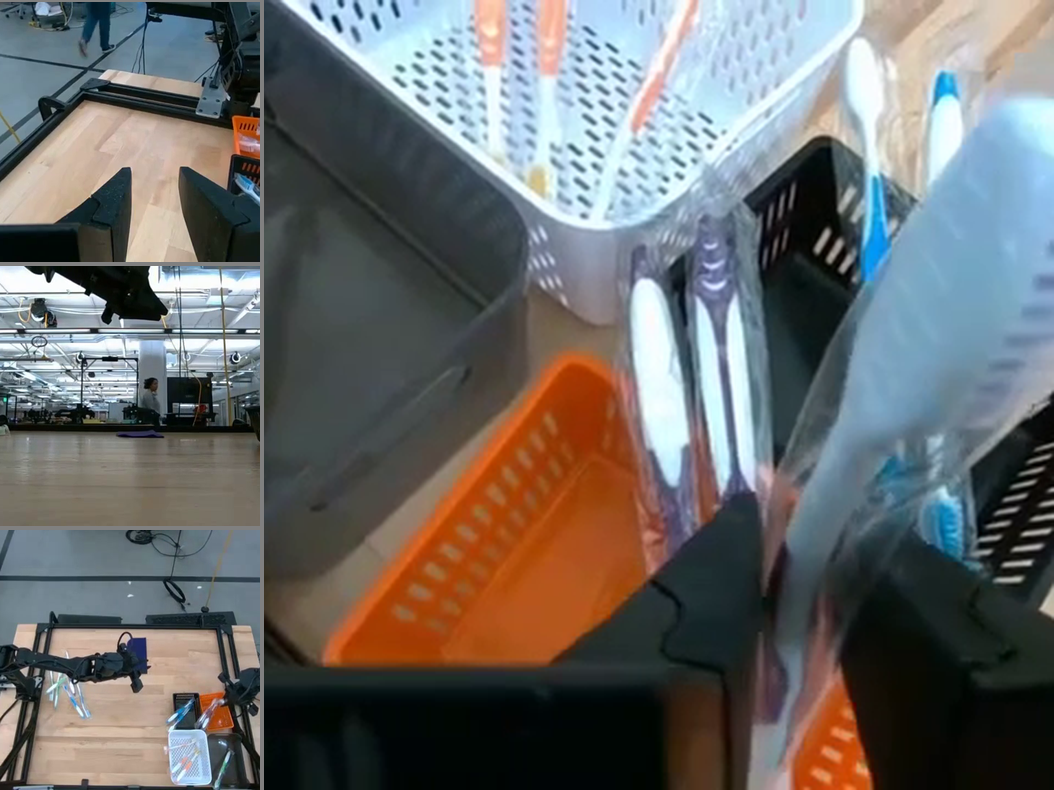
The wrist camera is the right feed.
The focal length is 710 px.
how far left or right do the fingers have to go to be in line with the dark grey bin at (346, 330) left: 6.1 in
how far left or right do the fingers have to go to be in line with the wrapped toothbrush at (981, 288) right: 0.5 in
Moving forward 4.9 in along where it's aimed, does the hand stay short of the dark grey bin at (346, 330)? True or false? true
